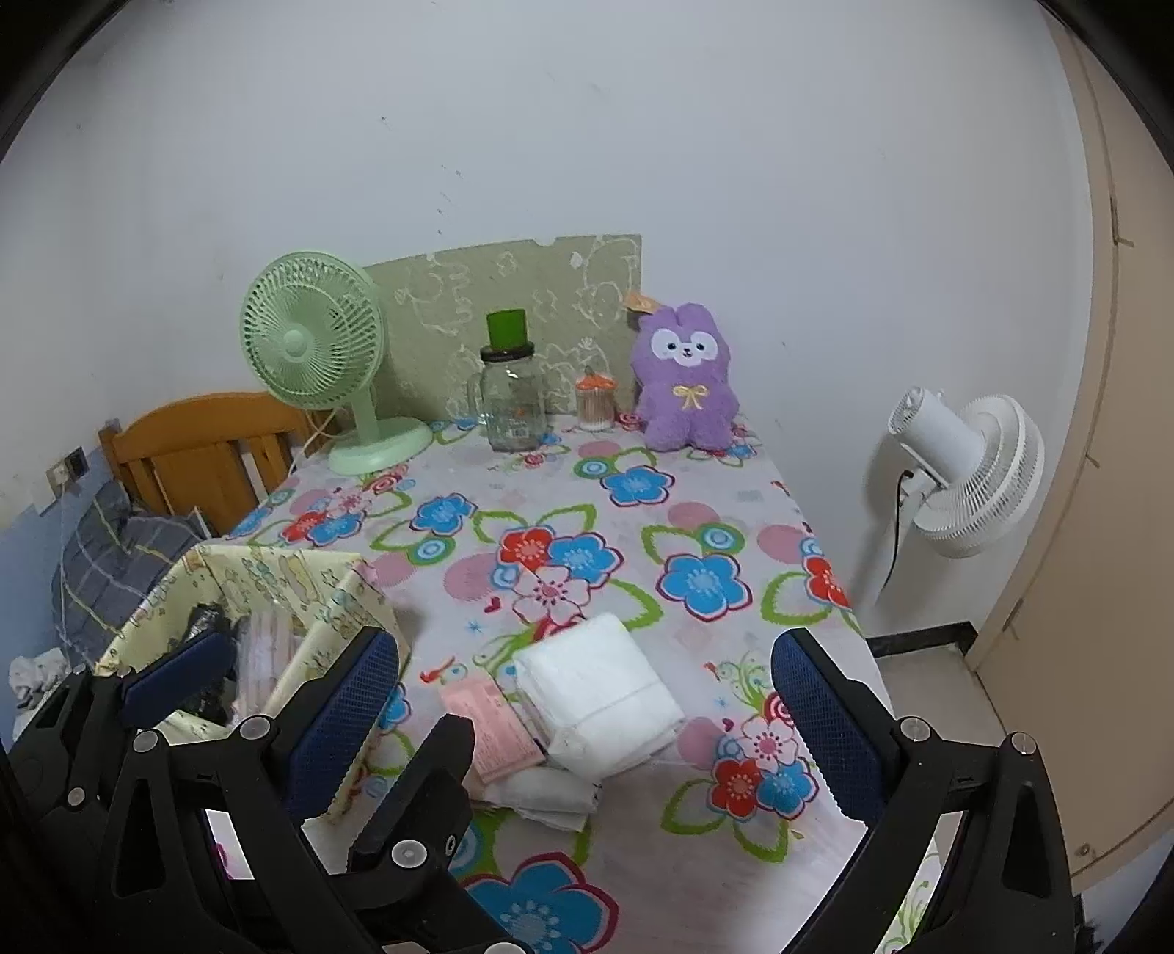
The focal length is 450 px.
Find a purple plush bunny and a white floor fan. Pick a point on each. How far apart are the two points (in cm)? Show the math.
Purple plush bunny: pixel (682, 382), depth ≈ 56.5 cm
White floor fan: pixel (963, 478), depth ≈ 51.6 cm
Difference across the image ≈ 47.3 cm
Depth difference = 56.5 - 51.6 = 4.9 cm
Total distance = sqrt(difference across the image^2 + depth difference^2) = sqrt(47.3^2 + 4.9^2) = 47.6 cm
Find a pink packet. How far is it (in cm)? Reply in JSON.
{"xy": [491, 725], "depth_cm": 25.3}
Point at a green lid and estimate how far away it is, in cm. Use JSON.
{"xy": [508, 330], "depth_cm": 54.0}
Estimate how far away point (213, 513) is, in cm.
85.2
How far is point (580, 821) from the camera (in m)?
0.203
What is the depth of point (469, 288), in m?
0.633
